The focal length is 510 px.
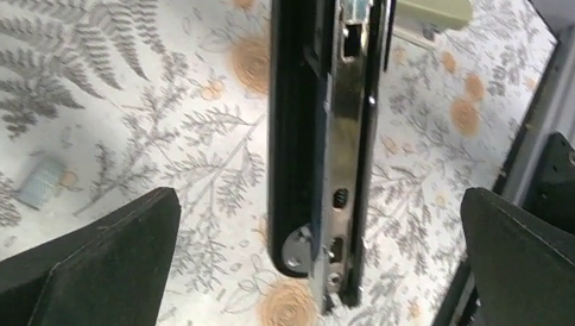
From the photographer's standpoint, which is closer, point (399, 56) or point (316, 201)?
point (316, 201)

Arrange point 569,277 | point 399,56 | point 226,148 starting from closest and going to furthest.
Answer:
point 569,277 < point 226,148 < point 399,56

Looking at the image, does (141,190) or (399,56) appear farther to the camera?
(399,56)

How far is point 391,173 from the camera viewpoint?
0.41 meters

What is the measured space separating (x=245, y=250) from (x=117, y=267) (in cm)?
22.9

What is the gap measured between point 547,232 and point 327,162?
0.219 ft

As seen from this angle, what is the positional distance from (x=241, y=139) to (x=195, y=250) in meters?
0.08

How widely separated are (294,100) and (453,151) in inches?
13.18

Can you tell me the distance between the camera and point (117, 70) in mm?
318

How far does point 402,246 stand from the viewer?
402 millimetres

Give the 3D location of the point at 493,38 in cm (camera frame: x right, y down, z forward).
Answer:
(22.7, -13.6, 53.6)

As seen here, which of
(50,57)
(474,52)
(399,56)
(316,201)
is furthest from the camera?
(474,52)

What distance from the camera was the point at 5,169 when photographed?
10.92 inches

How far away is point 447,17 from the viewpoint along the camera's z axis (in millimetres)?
420

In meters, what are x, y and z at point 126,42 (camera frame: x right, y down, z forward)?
(-0.101, -0.076, 0.325)

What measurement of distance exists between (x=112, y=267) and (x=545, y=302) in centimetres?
8.4

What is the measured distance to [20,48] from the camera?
0.963 feet

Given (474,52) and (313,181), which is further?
(474,52)

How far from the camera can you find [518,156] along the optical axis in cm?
50.8

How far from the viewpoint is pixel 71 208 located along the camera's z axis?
289 mm

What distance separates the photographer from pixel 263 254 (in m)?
0.34

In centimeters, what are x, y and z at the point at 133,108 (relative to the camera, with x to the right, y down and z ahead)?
(-9.3, -3.3, 31.9)

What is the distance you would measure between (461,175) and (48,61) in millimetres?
342
